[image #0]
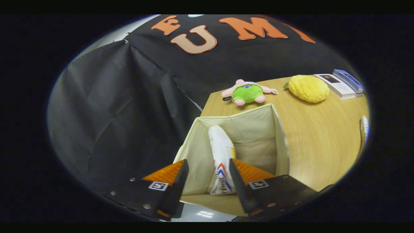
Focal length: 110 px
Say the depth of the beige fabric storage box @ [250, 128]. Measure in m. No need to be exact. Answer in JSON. {"value_m": 0.25}
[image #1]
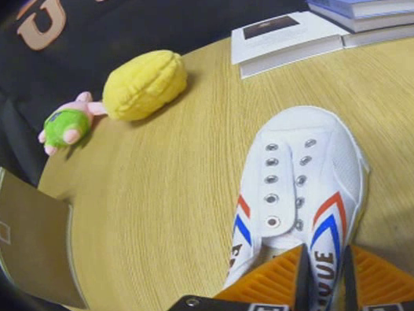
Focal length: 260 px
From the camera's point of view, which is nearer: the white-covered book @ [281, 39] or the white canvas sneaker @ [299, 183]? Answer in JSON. {"value": "white canvas sneaker"}
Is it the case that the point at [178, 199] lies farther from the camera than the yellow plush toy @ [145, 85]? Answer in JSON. {"value": false}
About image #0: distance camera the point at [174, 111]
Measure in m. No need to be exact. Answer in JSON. {"value_m": 0.94}
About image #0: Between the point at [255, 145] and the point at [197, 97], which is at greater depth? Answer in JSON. {"value": "point at [197, 97]"}
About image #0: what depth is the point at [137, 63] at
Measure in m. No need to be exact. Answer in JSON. {"value_m": 0.68}
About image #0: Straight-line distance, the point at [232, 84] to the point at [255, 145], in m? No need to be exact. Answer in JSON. {"value_m": 0.62}
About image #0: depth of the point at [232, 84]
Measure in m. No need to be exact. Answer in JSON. {"value_m": 0.78}
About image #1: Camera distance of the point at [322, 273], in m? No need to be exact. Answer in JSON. {"value_m": 0.11}
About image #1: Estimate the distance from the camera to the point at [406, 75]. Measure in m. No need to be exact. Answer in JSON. {"value_m": 0.22}
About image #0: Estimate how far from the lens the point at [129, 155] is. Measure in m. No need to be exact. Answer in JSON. {"value_m": 0.60}
